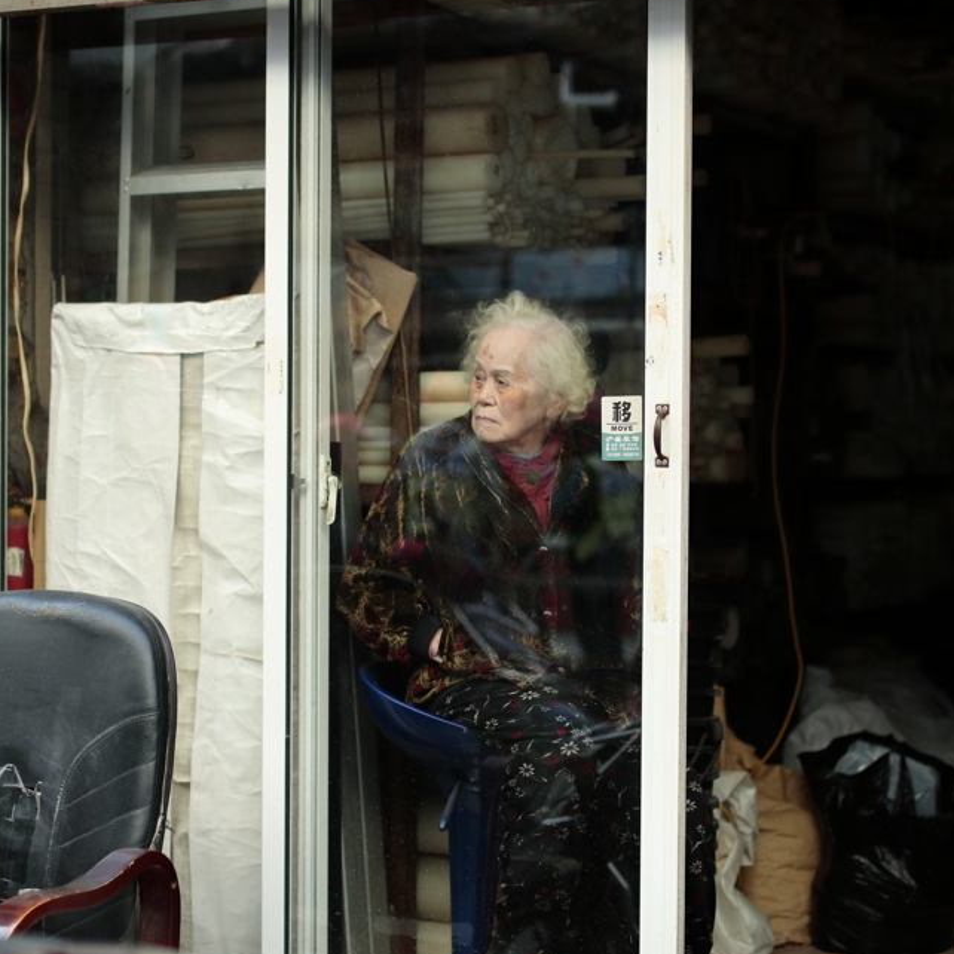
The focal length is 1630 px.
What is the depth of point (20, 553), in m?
4.297
